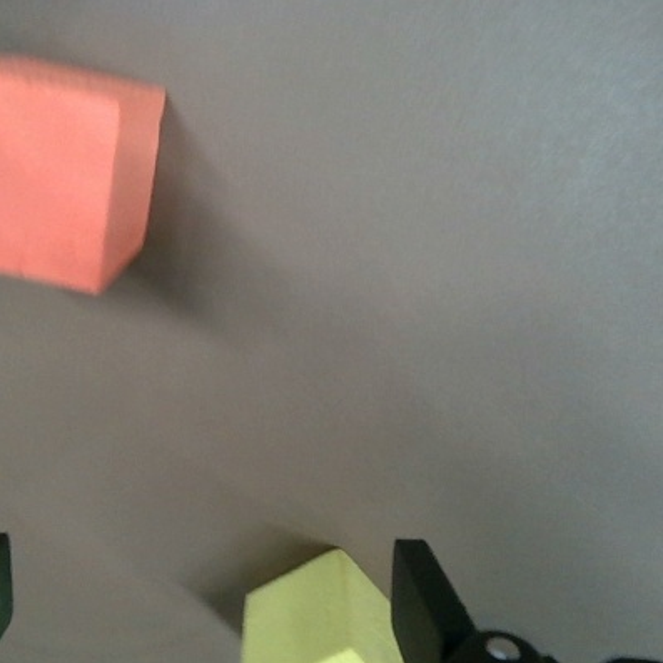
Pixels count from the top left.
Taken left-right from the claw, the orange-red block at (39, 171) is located 5.2 cm left.
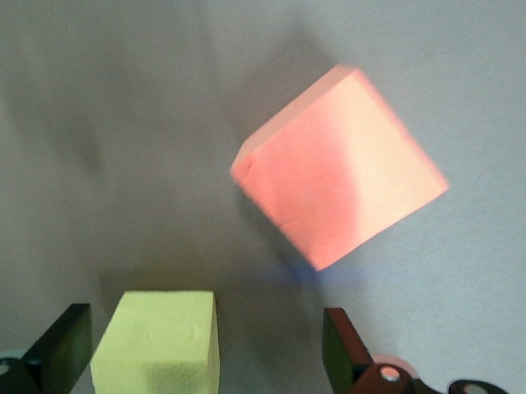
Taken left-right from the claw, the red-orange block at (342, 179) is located 5.4 cm right.
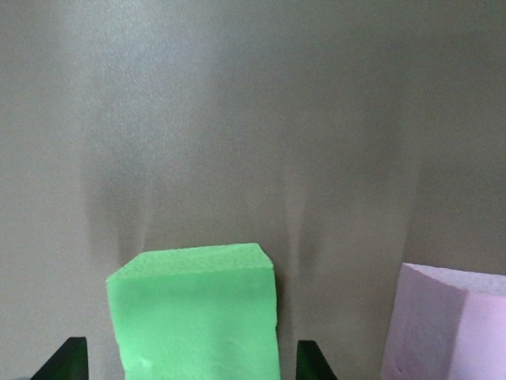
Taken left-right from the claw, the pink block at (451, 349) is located 9.8 cm right.
